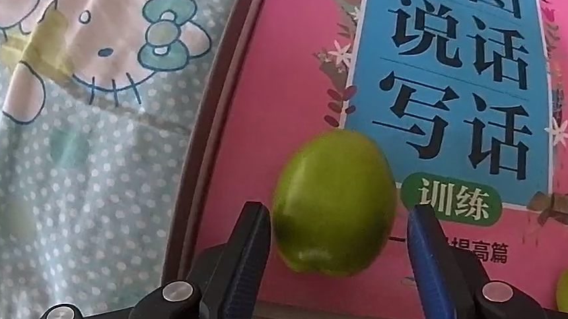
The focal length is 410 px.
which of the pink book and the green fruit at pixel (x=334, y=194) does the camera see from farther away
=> the pink book
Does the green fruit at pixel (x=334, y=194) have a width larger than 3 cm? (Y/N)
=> Y
